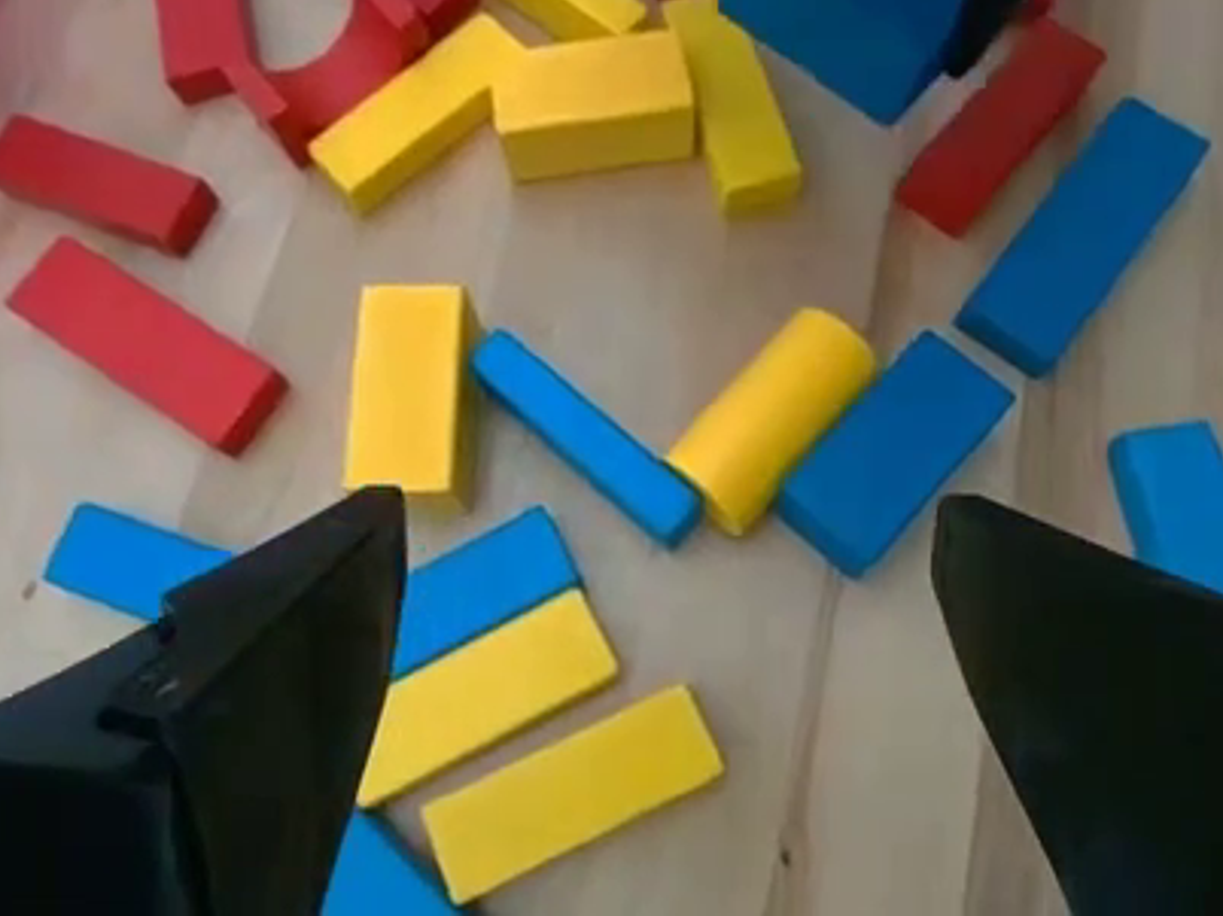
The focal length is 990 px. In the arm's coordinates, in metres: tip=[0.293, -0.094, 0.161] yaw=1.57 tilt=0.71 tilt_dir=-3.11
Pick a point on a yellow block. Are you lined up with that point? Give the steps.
Yellow block: pixel (637, 762)
Spot straight below the gripper: (640, 668)
Offset right in the picture ≈ -0.002 m
Offset up in the picture ≈ -0.024 m
Picture right, in the arm's axes = (cos(yaw), sin(yaw)) = (cos(1.57), sin(1.57)) = (0.001, 1.000)
Picture up, in the arm's axes = (-sin(yaw), cos(yaw)) = (-1.000, 0.001)
Move = offset right × picture right + offset up × picture up = -0.002 × (0.001, 1.000) + (-0.024) × (-1.000, 0.001) = (0.024, -0.002) m
Target = tip + move = (0.293, -0.094) + (0.024, -0.002) = (0.317, -0.096) m
Distance to move = √(0.024² + (-0.002)²) = 0.024 m
Lined up (within 0.02 m)? 0.024 ≥ 0.02, so no
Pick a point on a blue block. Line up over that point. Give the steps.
Blue block: pixel (1048, 281)
Spot straight below the gripper: (640, 668)
Offset right in the picture ≈ 0.120 m
Offset up in the picture ≈ 0.105 m
Picture right, in the arm's axes = (cos(yaw), sin(yaw)) = (cos(1.57), sin(1.57)) = (0.001, 1.000)
Picture up, in the arm's axes = (-sin(yaw), cos(yaw)) = (-1.000, 0.001)
Move = offset right × picture right + offset up × picture up = 0.120 × (0.001, 1.000) + 0.105 × (-1.000, 0.001) = (-0.105, 0.120) m
Target = tip + move = (0.293, -0.094) + (-0.105, 0.120) = (0.188, 0.026) m
Distance to move = √((-0.105)² + 0.120²) = 0.159 m
Lined up before moving (within 0.02 m)? 0.159 ≥ 0.02, so no
